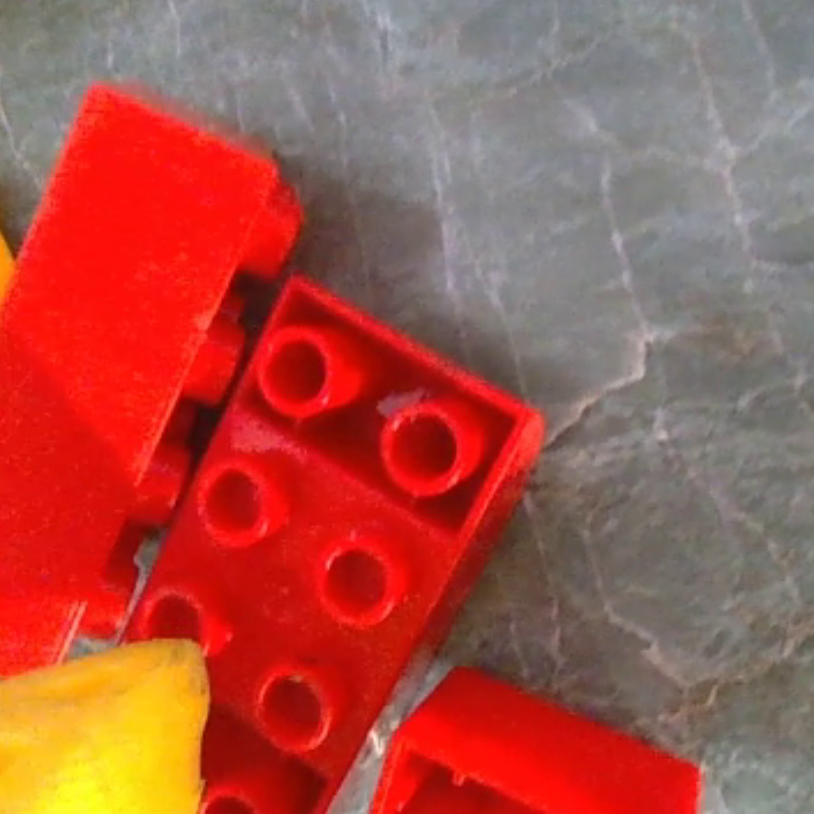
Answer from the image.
If the gripper heads right from where it is now, is it moving toward the flat red brick near 323,573?
A. No
B. Yes
Answer: A
The flat red brick near 323,573 is the destination. Which way should the small red brick near 522,805 be pushed: left or right?
A. right
B. left
Answer: B
To head to the flat red brick near 323,573, should the small red brick near 522,805 move down or up in the image?
A. down
B. up
Answer: B
